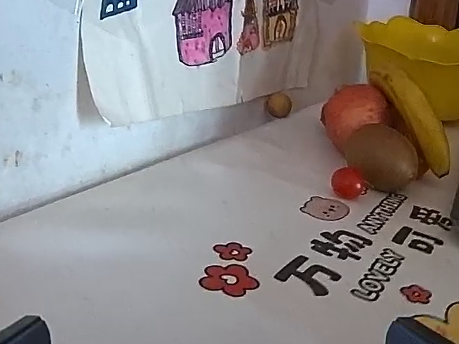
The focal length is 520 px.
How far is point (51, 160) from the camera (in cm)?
32.9
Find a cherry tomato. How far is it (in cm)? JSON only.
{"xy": [349, 181], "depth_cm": 38.6}
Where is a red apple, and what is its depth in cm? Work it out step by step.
Pixel: (354, 111)
Opposite edges: (325, 129), (382, 94)
Apparent size = √((382 − 325)² + (129 − 94)²) = 67 px
Actual size ≈ 6.1 cm
Depth = focal length × actual size ÷ apparent size = 520 × 6.1 ÷ 67 = 47.3 cm
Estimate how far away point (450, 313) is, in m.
0.261
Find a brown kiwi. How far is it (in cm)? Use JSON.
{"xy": [382, 157], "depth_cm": 39.9}
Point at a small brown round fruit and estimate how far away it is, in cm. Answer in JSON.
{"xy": [278, 105], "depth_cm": 55.6}
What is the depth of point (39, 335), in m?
0.120
